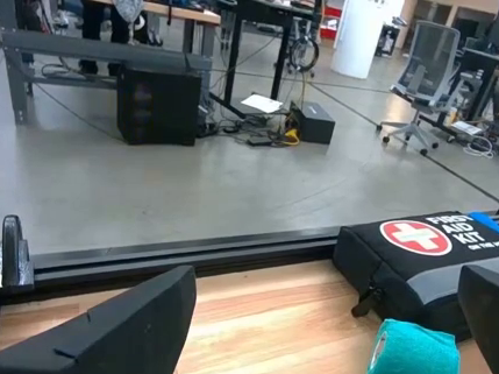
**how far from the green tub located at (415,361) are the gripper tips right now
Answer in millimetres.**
177mm

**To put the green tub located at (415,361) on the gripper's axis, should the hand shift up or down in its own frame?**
down

